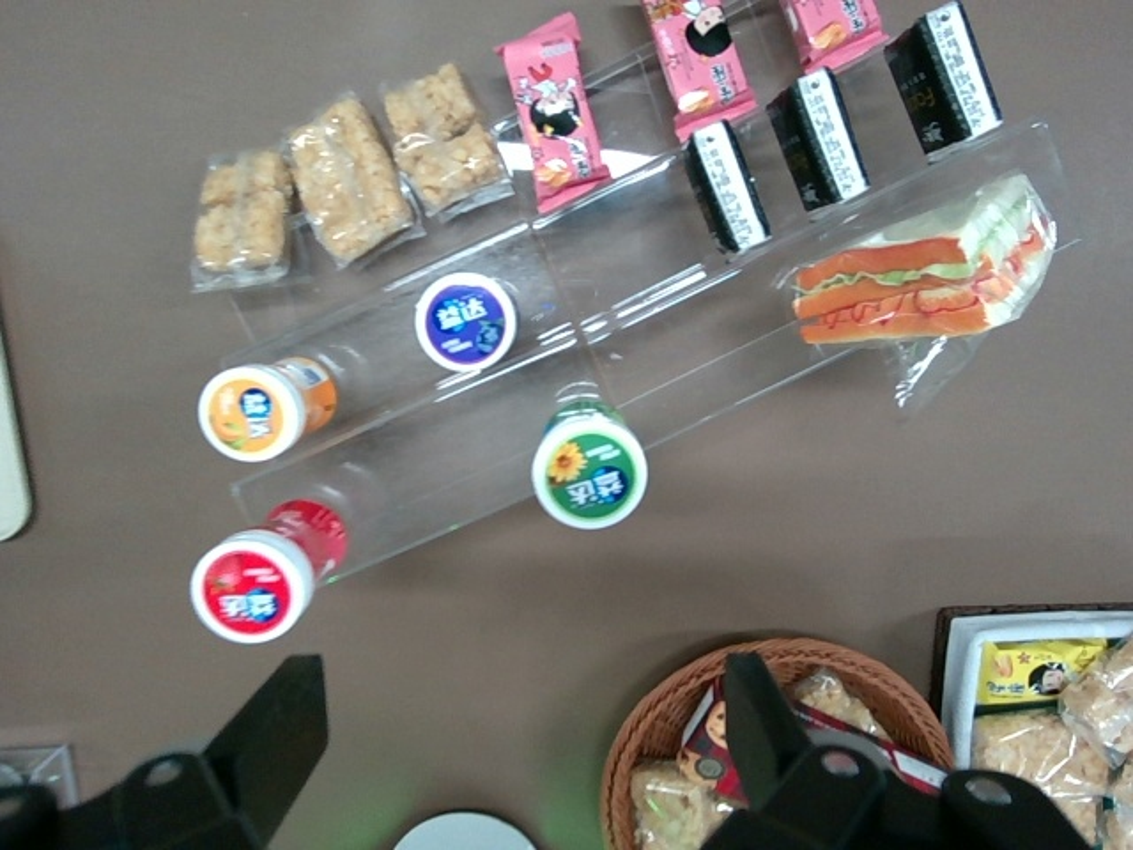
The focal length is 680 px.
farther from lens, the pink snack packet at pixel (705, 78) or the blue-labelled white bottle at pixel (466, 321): The pink snack packet.
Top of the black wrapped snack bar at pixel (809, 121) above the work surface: 14.3 centimeters.
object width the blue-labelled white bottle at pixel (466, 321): 5.8 centimeters.
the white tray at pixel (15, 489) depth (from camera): 55.6 centimeters.
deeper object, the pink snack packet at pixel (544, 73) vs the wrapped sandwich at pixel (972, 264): The pink snack packet.
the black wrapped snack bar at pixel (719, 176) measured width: 3.4 centimeters.
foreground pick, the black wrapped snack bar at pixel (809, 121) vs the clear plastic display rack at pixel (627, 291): The black wrapped snack bar.
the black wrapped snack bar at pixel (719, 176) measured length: 7.2 centimeters.
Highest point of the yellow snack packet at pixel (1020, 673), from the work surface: 4.6 centimeters.
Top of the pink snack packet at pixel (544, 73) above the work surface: 6.4 centimeters.
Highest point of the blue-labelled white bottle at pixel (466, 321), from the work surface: 16.4 centimeters.
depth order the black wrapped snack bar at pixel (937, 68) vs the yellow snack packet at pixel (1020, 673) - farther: The yellow snack packet.
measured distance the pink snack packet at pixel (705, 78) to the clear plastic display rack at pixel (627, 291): 15.9 centimeters.
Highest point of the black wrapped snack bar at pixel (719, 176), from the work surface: 14.3 centimeters.
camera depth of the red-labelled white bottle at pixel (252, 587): 33.8 centimeters.
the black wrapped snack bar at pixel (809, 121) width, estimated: 4.2 centimeters.
